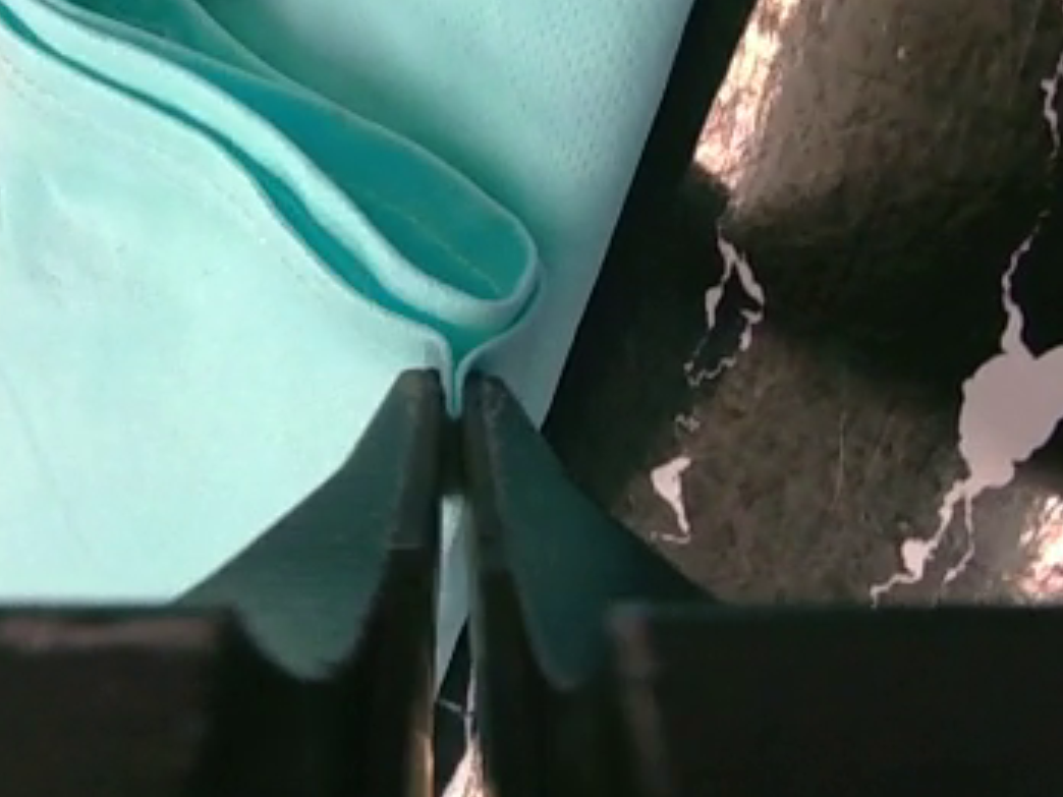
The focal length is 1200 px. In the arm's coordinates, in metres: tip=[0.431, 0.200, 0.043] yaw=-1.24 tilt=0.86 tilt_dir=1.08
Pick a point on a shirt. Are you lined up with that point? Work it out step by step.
Shirt: at (87, 288)
Spot straight below the gripper: (557, 340)
Error right in the picture ≈ -0.095 m
Error up in the picture ≈ -0.009 m (measured parallel to the ground, though from here the point appears above the landing spot)
Picture right, in the arm's axes = (cos(yaw), sin(yaw)) = (cos(-1.24), sin(-1.24)) = (0.325, -0.946)
Picture up, in the arm's axes = (-sin(yaw), cos(yaw)) = (0.946, 0.325)
Move = error right × picture right + error up × picture up = -0.095 × (0.325, -0.946) + (-0.009) × (0.946, 0.325) = (-0.039, 0.087) m
Target = tip + move = (0.431, 0.200) + (-0.039, 0.087) = (0.392, 0.287) m
Distance to move = √((-0.039)² + 0.087²) = 0.095 m
Lined up (within 0.02 m)? 0.095 ≥ 0.02, so no
